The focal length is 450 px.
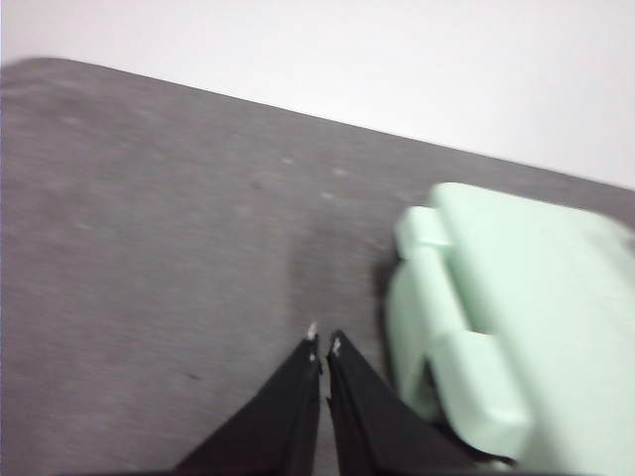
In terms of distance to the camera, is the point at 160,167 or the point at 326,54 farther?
the point at 326,54

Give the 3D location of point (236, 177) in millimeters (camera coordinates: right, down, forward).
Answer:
(-90, -63, 459)

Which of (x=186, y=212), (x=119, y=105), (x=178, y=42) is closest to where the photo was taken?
(x=186, y=212)

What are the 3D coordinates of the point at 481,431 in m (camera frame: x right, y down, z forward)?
(0.062, 0.077, 0.180)

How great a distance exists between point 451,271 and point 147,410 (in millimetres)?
181

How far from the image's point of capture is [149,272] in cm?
30.7

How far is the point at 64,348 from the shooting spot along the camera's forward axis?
24.1 cm

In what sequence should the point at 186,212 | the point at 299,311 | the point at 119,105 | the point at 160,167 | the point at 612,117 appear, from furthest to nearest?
the point at 612,117 > the point at 119,105 > the point at 160,167 > the point at 186,212 > the point at 299,311

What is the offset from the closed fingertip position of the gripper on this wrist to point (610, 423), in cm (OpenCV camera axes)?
(10.8, 4.1, 4.8)

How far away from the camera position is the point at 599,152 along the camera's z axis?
75.4 centimetres

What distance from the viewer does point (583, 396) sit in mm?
181

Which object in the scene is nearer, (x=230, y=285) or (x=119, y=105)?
(x=230, y=285)

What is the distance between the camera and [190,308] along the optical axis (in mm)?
288

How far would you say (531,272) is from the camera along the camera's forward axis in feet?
0.846

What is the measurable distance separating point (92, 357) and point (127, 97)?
422 mm

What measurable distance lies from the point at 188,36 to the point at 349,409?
647 mm

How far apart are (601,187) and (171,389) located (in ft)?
2.532

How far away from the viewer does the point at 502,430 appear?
0.177 meters

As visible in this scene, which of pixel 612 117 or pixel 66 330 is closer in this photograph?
pixel 66 330

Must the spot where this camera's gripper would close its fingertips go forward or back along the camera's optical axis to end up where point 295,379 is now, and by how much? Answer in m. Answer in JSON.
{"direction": "back", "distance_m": 0.030}

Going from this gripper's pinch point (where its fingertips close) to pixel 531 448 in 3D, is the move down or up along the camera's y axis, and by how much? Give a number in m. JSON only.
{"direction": "down", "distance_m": 0.051}

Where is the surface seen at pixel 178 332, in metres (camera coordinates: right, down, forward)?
(-0.088, 0.056, 0.270)

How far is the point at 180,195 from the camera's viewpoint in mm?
399

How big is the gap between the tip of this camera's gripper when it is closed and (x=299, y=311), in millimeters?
191

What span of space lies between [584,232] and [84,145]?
0.439 m

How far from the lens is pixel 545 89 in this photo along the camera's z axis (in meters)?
0.686

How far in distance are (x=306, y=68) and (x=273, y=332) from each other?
476 millimetres
